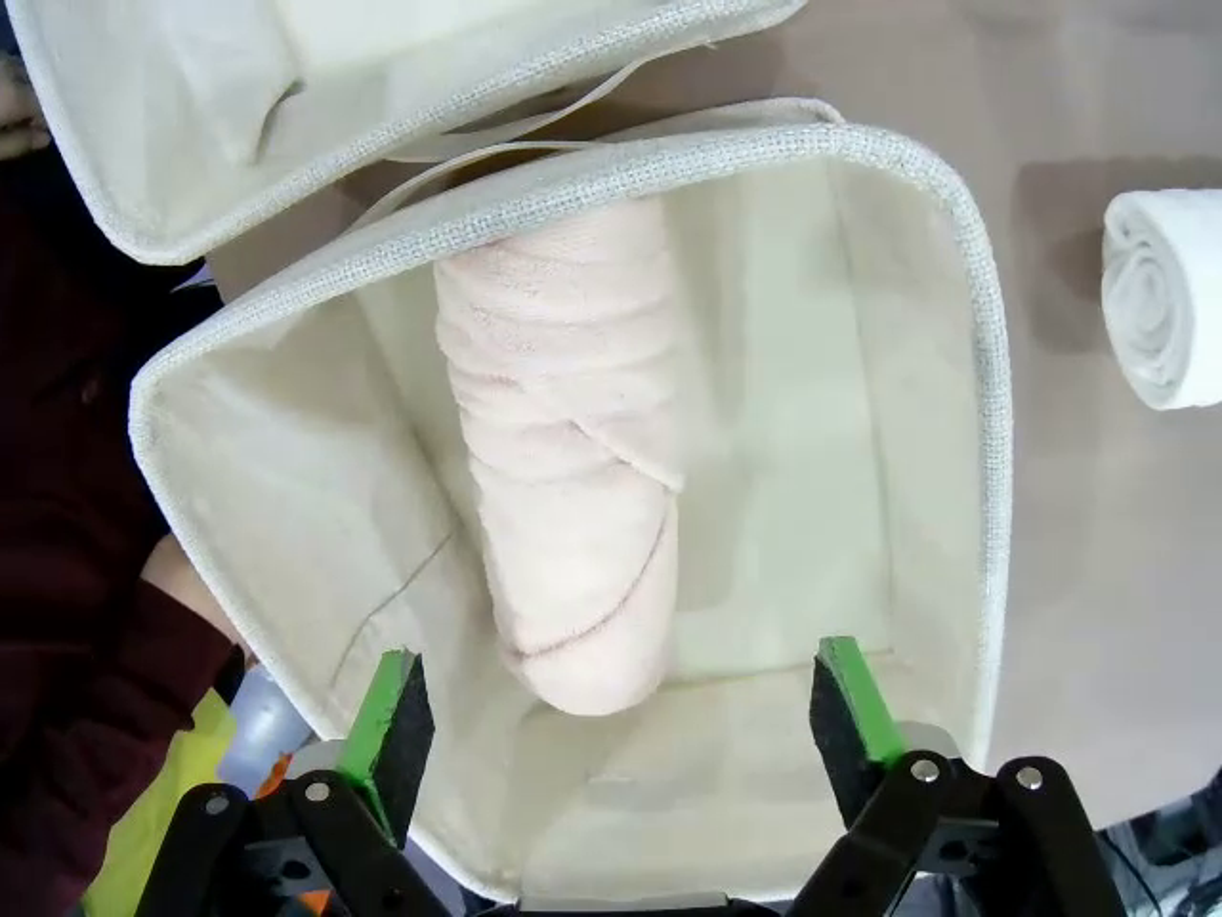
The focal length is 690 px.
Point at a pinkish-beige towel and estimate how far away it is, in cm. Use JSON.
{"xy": [564, 516], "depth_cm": 23.5}
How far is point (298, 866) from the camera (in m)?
0.087
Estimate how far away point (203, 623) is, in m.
0.383
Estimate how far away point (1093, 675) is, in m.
0.343
